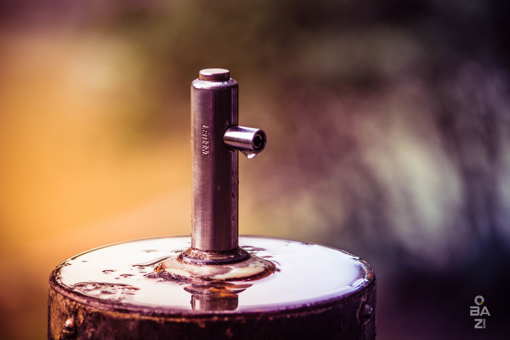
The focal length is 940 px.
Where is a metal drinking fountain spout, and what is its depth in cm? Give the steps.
Position in the image: (216, 180)
Edges: (213, 278), (219, 68)
Apparent size = sqrt((219 - 213)^2 + (278 - 68)^2) = 210 px
Physical size: about 13.1 cm
Depth = focal length * physical size / apparent size = 940 * 13.1 / 210 = 58.6 cm
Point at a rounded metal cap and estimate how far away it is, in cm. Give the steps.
Position in the image: (214, 74)
Edges: (198, 74), (229, 75)
Apparent size = sqrt((229 - 198)^2 + (75 - 74)^2) = 31 px
Physical size: about 1.9 cm
Depth = focal length * physical size / apparent size = 940 * 1.9 / 31 = 57.6 cm
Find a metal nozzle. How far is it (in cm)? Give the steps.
Position in the image: (246, 140)
Edges: (223, 135), (265, 144)
Apparent size = sqrt((265 - 223)^2 + (144 - 135)^2) = 43 px
Physical size: about 2.6 cm
Depth = focal length * physical size / apparent size = 940 * 2.6 / 43 = 56.8 cm
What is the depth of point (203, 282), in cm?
57.0
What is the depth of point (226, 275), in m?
0.579
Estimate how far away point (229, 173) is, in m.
0.590
